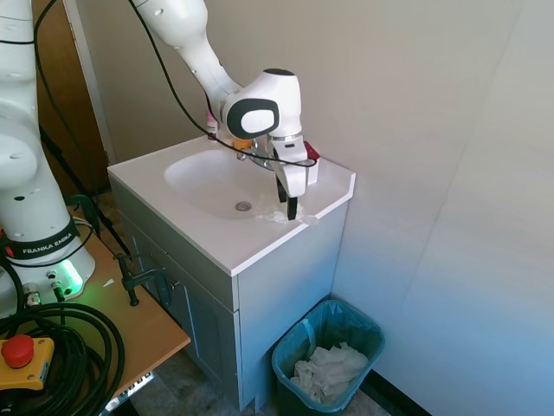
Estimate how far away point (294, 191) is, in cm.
75.1
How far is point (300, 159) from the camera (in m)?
0.728
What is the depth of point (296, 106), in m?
0.718
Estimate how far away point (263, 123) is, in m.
0.689
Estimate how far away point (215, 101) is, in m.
0.739
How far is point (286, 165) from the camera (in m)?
0.732
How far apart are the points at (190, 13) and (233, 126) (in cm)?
20.7
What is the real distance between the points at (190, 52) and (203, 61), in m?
0.037
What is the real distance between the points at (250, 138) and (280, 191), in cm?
23.4
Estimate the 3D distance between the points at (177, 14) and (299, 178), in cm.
37.5
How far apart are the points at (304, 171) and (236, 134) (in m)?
0.163
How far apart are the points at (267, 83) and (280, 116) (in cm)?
7.0
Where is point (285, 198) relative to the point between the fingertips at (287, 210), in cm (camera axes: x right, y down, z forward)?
-0.6, -3.0, 2.8
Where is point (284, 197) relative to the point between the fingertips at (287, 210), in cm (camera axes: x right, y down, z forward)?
-0.9, -3.5, 2.5
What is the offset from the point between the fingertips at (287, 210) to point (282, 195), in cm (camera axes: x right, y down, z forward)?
-1.3, -3.9, 2.1
